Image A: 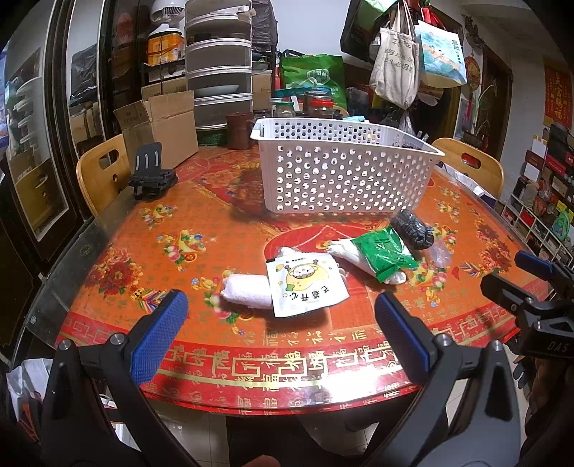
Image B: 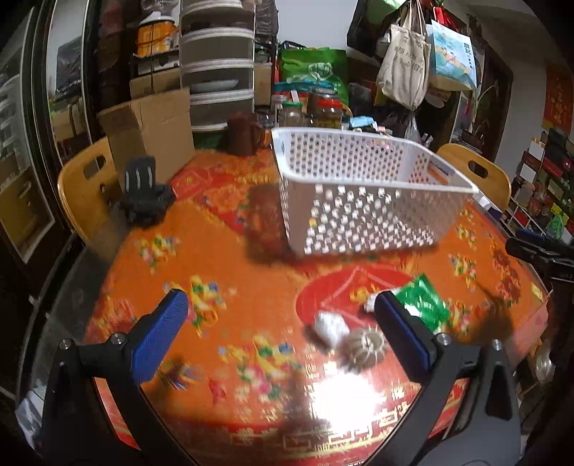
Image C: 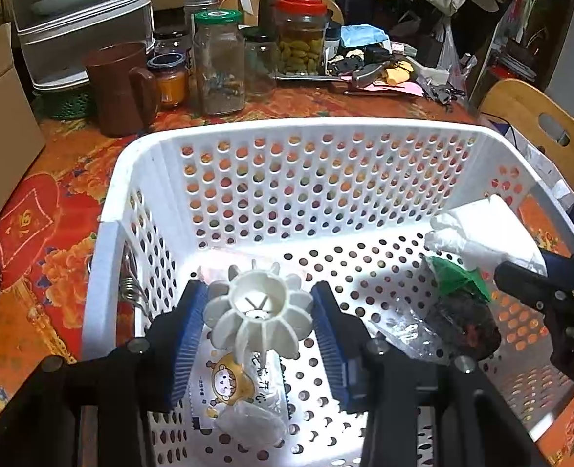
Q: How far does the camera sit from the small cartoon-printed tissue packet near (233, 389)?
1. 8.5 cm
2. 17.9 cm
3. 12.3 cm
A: 2
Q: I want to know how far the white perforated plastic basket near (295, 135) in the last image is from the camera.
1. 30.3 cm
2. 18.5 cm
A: 2
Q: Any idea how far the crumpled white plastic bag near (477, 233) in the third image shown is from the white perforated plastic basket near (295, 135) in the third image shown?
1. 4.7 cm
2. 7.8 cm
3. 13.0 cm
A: 3
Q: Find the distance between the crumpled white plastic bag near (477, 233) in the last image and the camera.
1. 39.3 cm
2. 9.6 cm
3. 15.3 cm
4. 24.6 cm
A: 3
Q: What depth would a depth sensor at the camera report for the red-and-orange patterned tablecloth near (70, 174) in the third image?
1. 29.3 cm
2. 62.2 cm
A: 1
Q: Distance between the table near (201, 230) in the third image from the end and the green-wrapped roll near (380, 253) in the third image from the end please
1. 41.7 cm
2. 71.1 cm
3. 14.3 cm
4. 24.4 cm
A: 4
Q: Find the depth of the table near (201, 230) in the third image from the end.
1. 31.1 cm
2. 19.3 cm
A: 1
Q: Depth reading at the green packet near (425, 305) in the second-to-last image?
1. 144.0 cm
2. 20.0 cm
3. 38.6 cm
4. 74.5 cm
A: 2
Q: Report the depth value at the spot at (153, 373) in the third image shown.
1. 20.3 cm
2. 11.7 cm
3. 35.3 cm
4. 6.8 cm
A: 4
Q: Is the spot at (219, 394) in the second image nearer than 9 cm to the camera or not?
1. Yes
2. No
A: 2
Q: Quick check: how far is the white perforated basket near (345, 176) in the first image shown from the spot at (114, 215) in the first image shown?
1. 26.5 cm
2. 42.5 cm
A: 2
